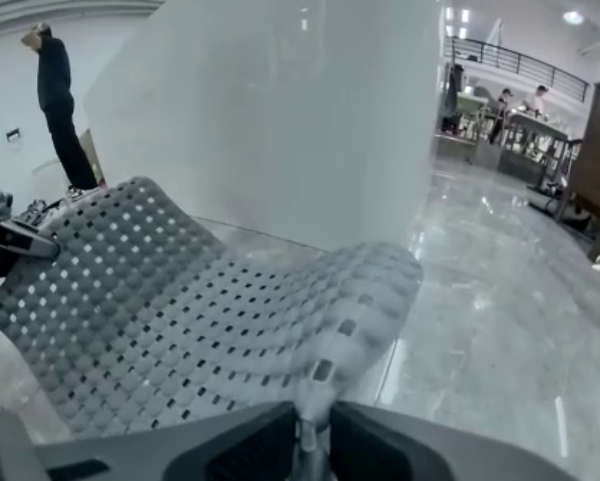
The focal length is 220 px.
point (421, 378) depth ... 189 mm.
distance camera to point (273, 95) ... 339 mm.
point (293, 211) to point (358, 226) depth separation ... 61 mm.
distance from camera to point (145, 141) ... 595 mm.
point (152, 138) range from camera ... 570 mm.
